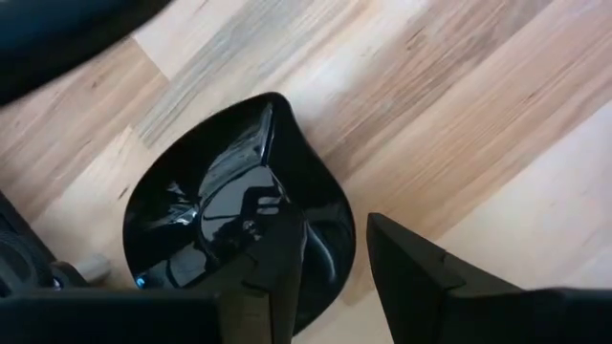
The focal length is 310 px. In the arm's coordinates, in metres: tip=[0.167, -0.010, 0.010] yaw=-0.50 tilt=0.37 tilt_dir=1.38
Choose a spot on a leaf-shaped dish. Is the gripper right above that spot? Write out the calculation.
Leaf-shaped dish: pixel (230, 215)
Going straight down, the gripper lands at: (336, 228)
Gap right in the picture ≈ -0.037 m
Gap up in the picture ≈ 0.005 m
Picture right, in the arm's axes = (cos(yaw), sin(yaw)) = (cos(-0.50), sin(-0.50)) = (0.878, -0.479)
Picture up, in the arm's axes = (-sin(yaw), cos(yaw)) = (0.479, 0.878)
Move = gap right · picture right + gap up · picture up = -0.037 · (0.878, -0.479) + 0.005 · (0.479, 0.878) = (-0.030, 0.022) m
Target = tip + move = (0.167, -0.010) + (-0.030, 0.022) = (0.137, 0.012) m
Distance to move = √((-0.030)² + 0.022²) = 0.037 m
Lined up (within 0.02 m)? 0.037 ≥ 0.02, so no
